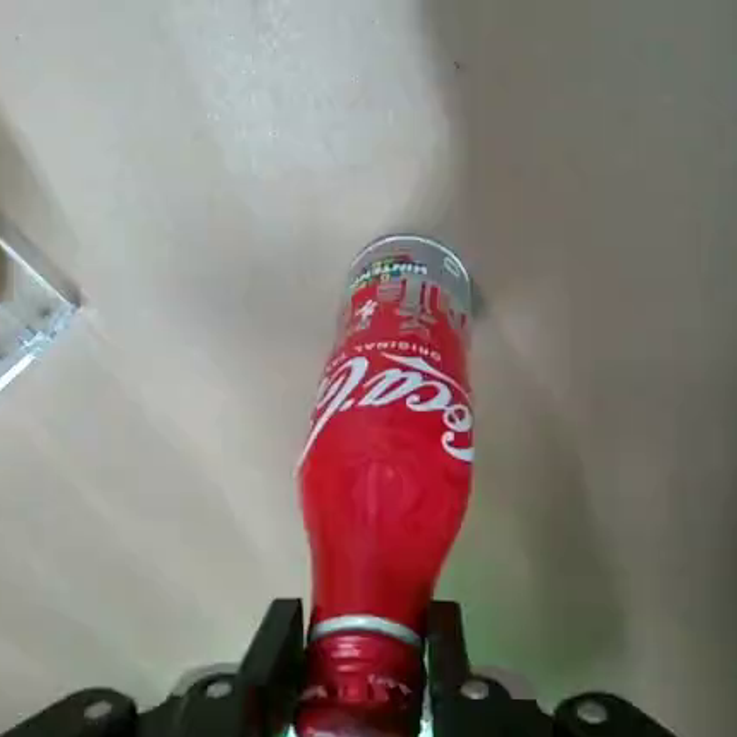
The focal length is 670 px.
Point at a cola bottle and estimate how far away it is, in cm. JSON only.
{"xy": [386, 461], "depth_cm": 16.3}
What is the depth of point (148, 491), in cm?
36.8
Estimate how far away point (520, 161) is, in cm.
23.9
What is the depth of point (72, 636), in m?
0.475
